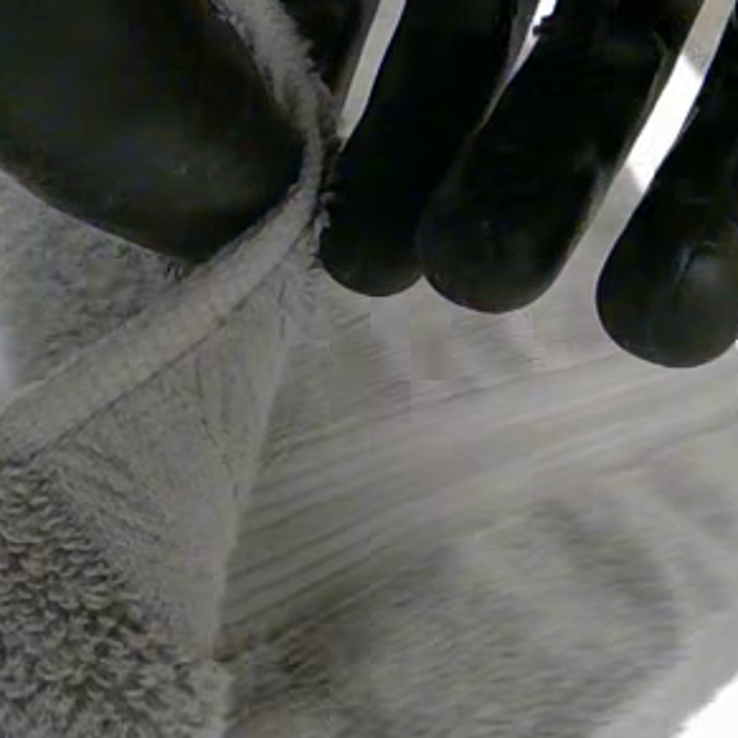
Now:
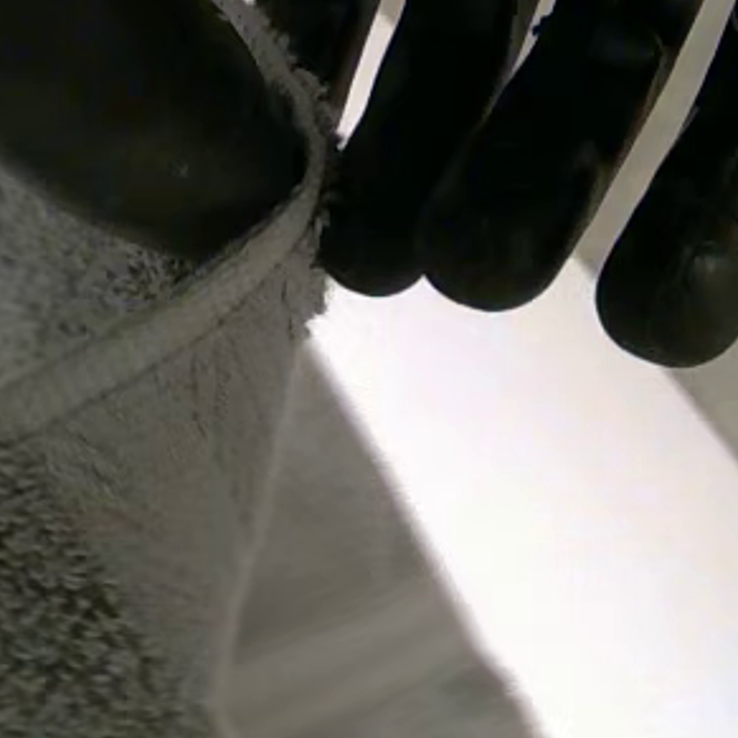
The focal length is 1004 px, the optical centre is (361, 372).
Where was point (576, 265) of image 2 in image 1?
hidden
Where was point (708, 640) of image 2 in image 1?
out of view
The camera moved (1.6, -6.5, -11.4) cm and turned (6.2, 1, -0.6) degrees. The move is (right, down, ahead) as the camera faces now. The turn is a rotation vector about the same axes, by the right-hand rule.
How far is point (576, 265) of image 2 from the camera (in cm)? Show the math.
Same point in image 1: hidden, so can't triangulate
Depth: about 77.2 cm
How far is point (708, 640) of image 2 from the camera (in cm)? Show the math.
Same point in image 1: out of view, so can't triangulate
Depth: about 60.9 cm
